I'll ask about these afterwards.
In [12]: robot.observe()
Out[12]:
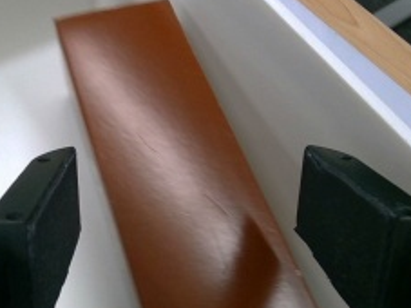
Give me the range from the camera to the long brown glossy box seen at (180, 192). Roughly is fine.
approx. 126 mm
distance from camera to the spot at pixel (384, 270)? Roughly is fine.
approx. 75 mm
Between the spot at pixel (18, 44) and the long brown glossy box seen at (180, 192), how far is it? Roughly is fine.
approx. 130 mm
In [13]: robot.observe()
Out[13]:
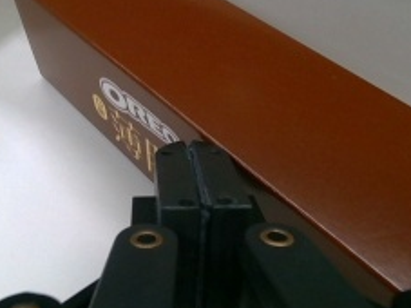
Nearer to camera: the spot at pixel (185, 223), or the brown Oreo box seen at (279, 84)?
the spot at pixel (185, 223)
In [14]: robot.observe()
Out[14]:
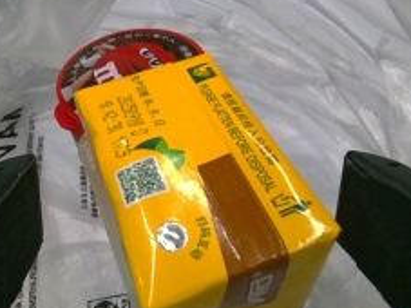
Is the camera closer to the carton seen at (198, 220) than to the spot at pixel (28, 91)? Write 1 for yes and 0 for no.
1
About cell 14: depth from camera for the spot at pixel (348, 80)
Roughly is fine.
approx. 213 mm
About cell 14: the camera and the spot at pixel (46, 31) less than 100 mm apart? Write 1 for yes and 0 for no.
0
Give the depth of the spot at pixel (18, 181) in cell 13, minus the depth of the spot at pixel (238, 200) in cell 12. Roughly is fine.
25 mm
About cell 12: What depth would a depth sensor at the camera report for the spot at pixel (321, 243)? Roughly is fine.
approx. 93 mm
